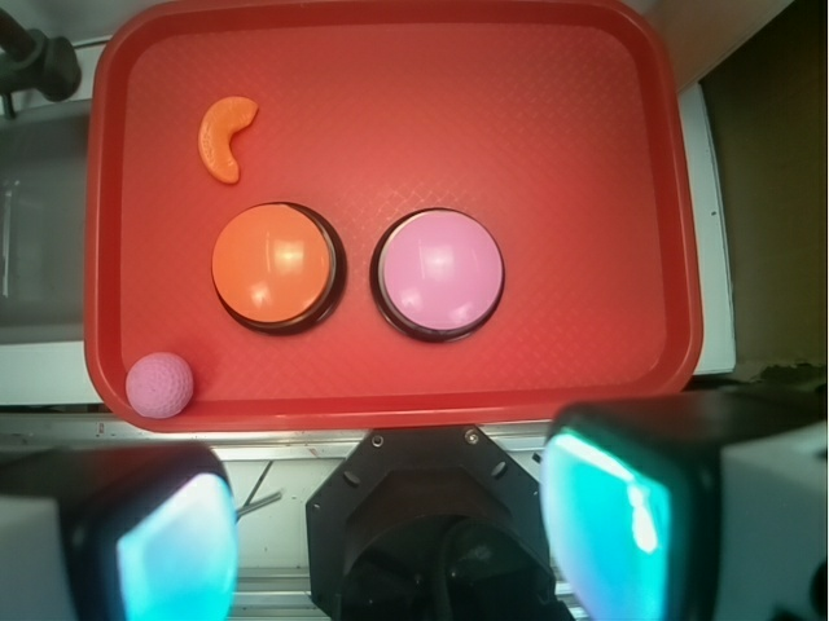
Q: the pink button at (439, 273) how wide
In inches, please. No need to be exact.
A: Probably around 3 inches.
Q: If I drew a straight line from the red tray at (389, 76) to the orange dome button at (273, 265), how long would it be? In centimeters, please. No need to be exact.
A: About 16 centimeters apart.
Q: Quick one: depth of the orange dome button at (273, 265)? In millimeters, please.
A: Its depth is about 250 millimeters.
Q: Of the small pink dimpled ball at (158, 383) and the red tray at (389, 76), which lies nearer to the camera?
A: The closer one is the small pink dimpled ball.
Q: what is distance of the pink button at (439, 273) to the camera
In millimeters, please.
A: The camera is 253 millimeters from the pink button at (439, 273).
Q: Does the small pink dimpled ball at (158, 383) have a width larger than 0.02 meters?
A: yes
